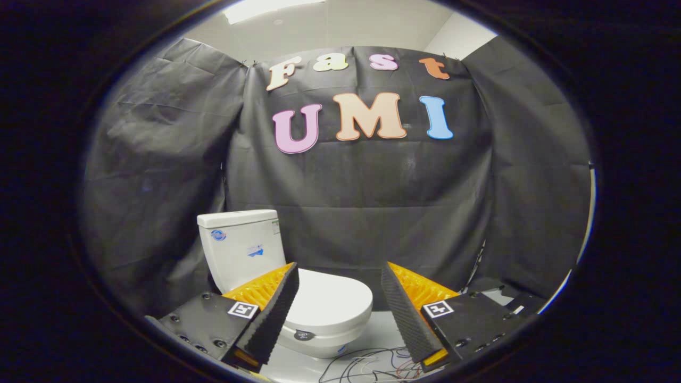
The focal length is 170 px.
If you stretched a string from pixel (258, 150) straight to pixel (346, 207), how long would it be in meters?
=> 0.619 m
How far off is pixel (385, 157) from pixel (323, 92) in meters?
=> 0.537 m
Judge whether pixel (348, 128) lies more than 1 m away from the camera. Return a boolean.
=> False
